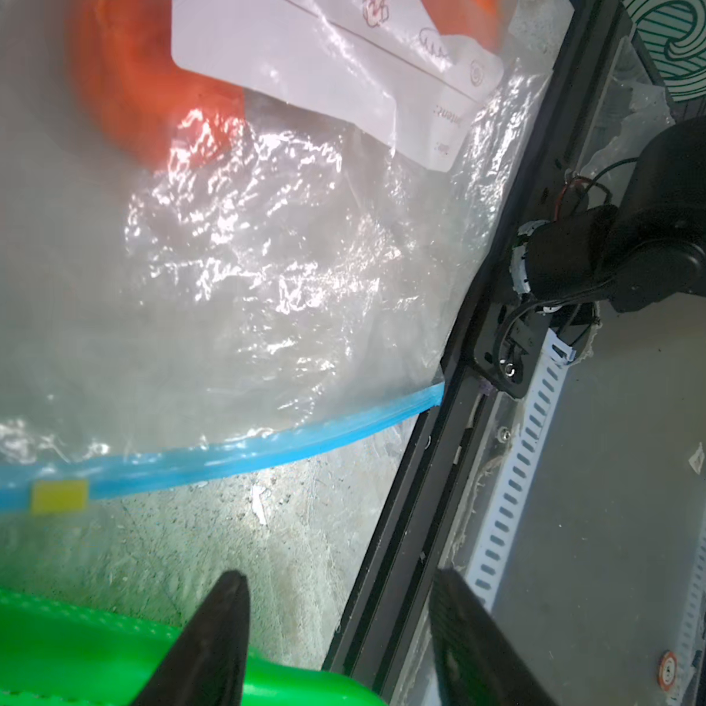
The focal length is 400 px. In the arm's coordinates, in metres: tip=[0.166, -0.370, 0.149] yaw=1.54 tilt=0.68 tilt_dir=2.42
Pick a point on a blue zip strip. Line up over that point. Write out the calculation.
Blue zip strip: pixel (209, 455)
Spot straight below the gripper: (227, 466)
Error right in the picture ≈ -0.009 m
Error up in the picture ≈ 0.007 m
Picture right, in the arm's axes = (cos(yaw), sin(yaw)) = (cos(1.54), sin(1.54)) = (0.031, 1.000)
Picture up, in the arm's axes = (-sin(yaw), cos(yaw)) = (-1.000, 0.031)
Move = error right × picture right + error up × picture up = -0.009 × (0.031, 1.000) + 0.007 × (-1.000, 0.031) = (-0.007, -0.009) m
Target = tip + move = (0.166, -0.370) + (-0.007, -0.009) = (0.159, -0.379) m
Length of the move = √((-0.007)² + (-0.009)²) = 0.011 m
Lined up before moving (within 0.02 m)? 0.011 < 0.02, so yes
